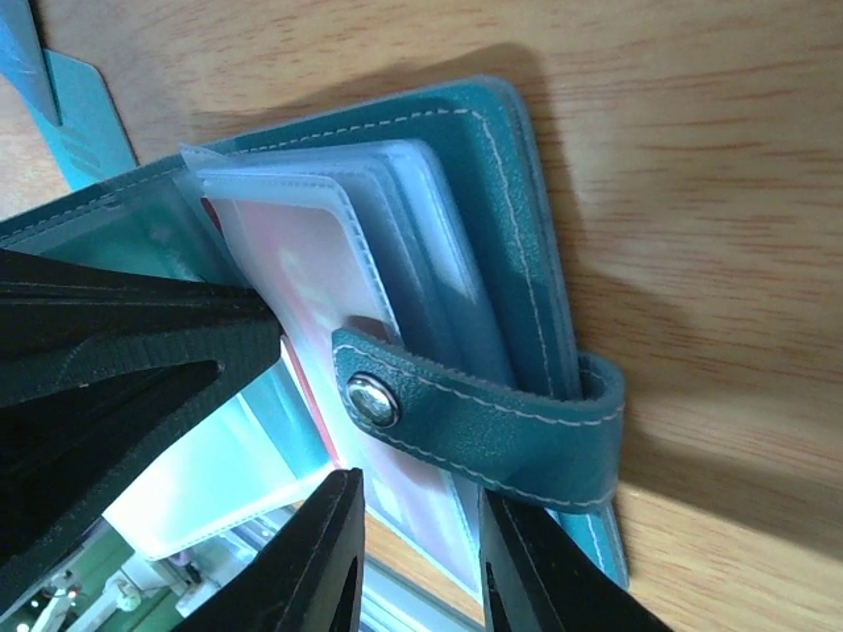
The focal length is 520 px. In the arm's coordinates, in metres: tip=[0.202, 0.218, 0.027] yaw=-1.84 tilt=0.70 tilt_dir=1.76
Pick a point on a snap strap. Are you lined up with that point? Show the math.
Snap strap: at (543, 450)
Spot straight below the gripper: (427, 487)
Gap right in the image: about 0.019 m
Gap up in the image: about 0.030 m
Image right, in the arm's axes = (cos(yaw), sin(yaw)) = (cos(-1.84), sin(-1.84)) = (-0.266, -0.964)
Image up, in the arm's axes = (-sin(yaw), cos(yaw)) = (0.964, -0.266)
Move = gap right * image right + gap up * image up = 0.019 * (-0.266, -0.964) + 0.030 * (0.964, -0.266) = (0.024, -0.026) m
Goal = tip + move = (0.202, 0.218) + (0.024, -0.026) = (0.226, 0.192) m
Distance to move = sqrt(0.024^2 + (-0.026)^2) = 0.035 m
Lined up (within 0.02 m)? 0.035 >= 0.02, so no
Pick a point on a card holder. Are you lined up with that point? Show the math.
Card holder: at (472, 121)
Spot straight below the gripper: (427, 487)
Gap right in the image: about -0.002 m
Gap up in the image: about 0.065 m
Image right, in the arm's axes = (cos(yaw), sin(yaw)) = (cos(-1.84), sin(-1.84)) = (-0.266, -0.964)
Image up, in the arm's axes = (-sin(yaw), cos(yaw)) = (0.964, -0.266)
Move = gap right * image right + gap up * image up = -0.002 * (-0.266, -0.964) + 0.065 * (0.964, -0.266) = (0.063, -0.015) m
Goal = tip + move = (0.202, 0.218) + (0.063, -0.015) = (0.265, 0.203) m
Distance to move = sqrt(0.063^2 + (-0.015)^2) = 0.065 m
Lined up (within 0.02 m)? 0.065 >= 0.02, so no
